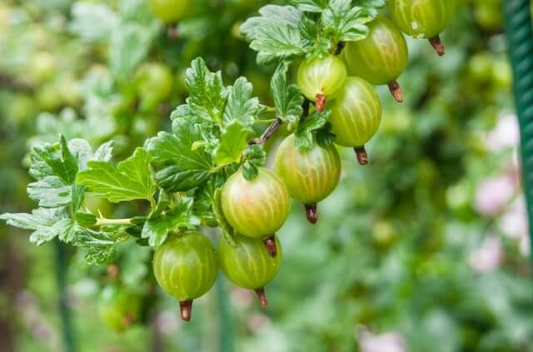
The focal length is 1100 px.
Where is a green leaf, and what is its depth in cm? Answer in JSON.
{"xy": [120, 178], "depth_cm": 30.6}
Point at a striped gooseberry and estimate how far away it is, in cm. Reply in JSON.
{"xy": [186, 268], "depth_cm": 30.4}
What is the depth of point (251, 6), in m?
0.46
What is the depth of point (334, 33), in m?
0.31
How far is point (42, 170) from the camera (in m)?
0.32
